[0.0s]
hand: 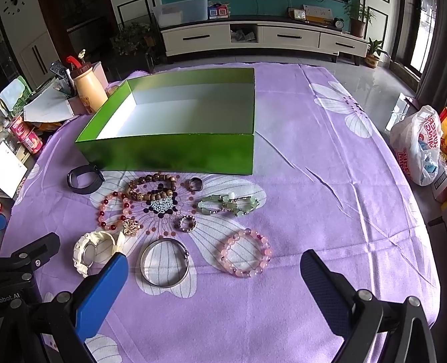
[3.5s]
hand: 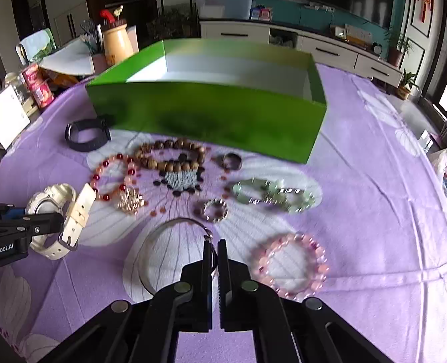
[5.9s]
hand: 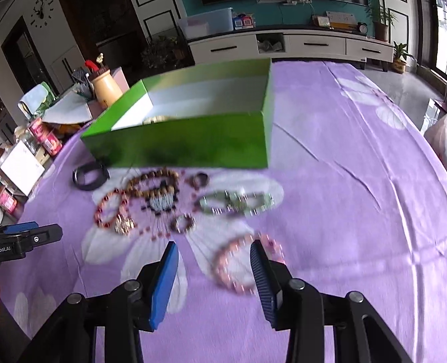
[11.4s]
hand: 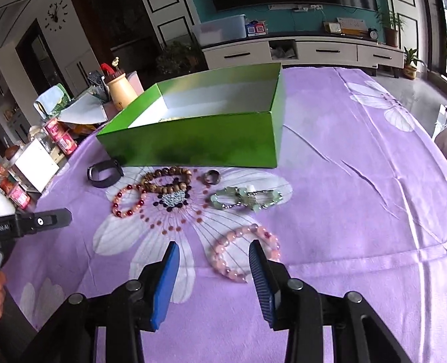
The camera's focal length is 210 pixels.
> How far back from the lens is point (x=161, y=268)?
Approx. 8.6 cm
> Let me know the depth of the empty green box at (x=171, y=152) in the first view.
Approx. 26.2 cm
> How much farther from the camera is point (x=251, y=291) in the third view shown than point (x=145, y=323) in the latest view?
8.8 cm
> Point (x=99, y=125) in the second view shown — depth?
Approx. 24.3 cm
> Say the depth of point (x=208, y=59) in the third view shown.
Approx. 165.3 cm
